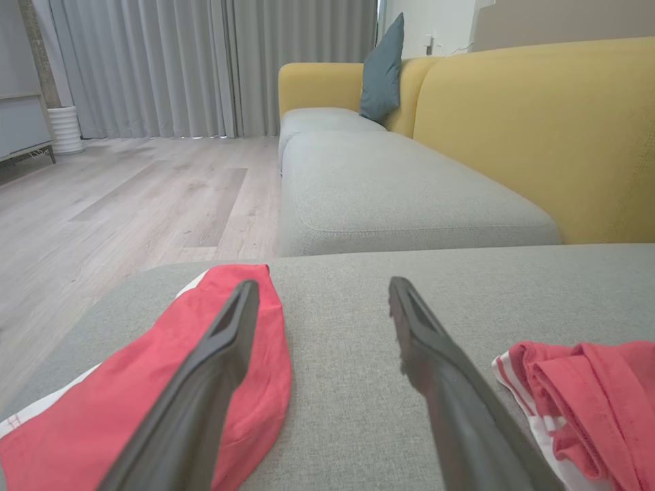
Q1. Depth-wise, which is further back, the surface at (x=168, y=121) or the surface at (x=537, y=182)?
(A) the surface at (x=537, y=182) (B) the surface at (x=168, y=121)
A1. (B)

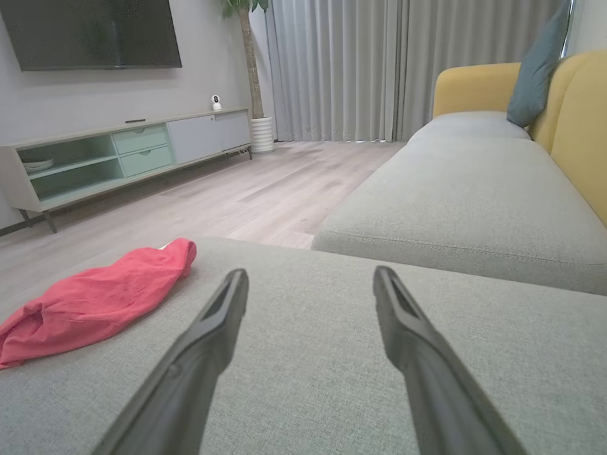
Q2. Depth-wise, which is further back, the surface at (x=355, y=219) or the surface at (x=125, y=233)?
(A) the surface at (x=125, y=233) (B) the surface at (x=355, y=219)
A2. (A)

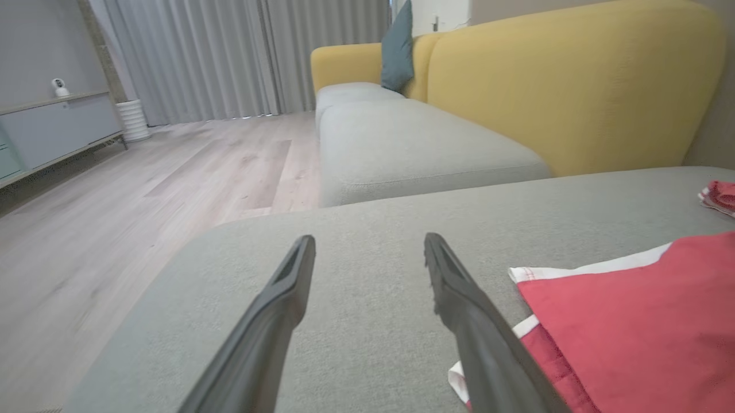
Q3. Depth-wise, which is further back, the surface at (x=676, y=206) or the surface at (x=84, y=92)?
(A) the surface at (x=84, y=92) (B) the surface at (x=676, y=206)
A3. (A)

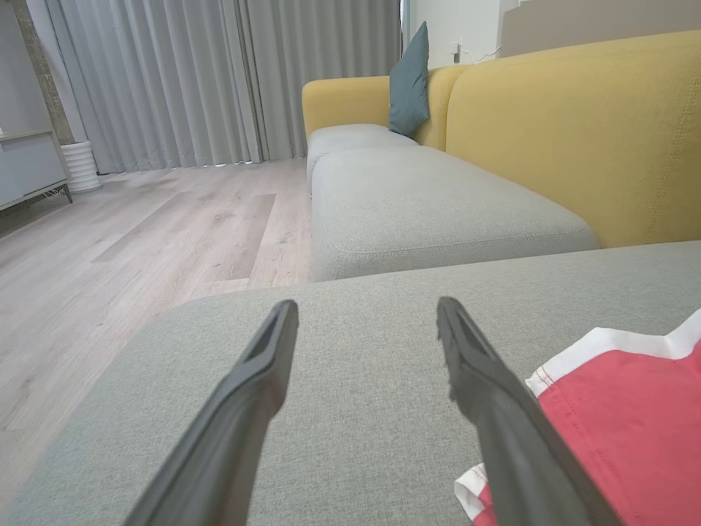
Q4. Depth-wise, which is further back, the surface at (x=501, y=142) or the surface at (x=559, y=145)?
(A) the surface at (x=501, y=142) (B) the surface at (x=559, y=145)
A4. (A)

